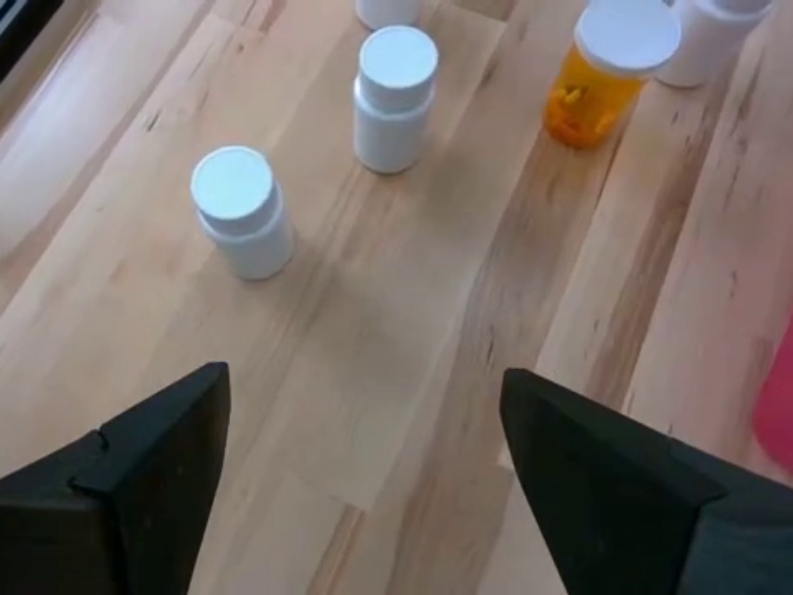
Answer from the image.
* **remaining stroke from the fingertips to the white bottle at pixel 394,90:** 15.8 cm.
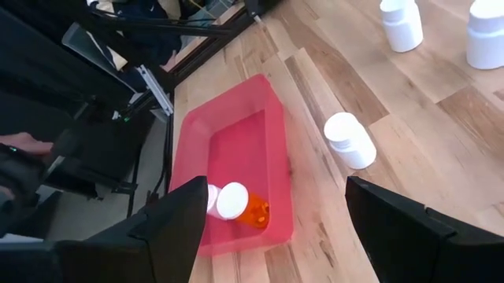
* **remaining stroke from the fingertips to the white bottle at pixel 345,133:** 15.3 cm.
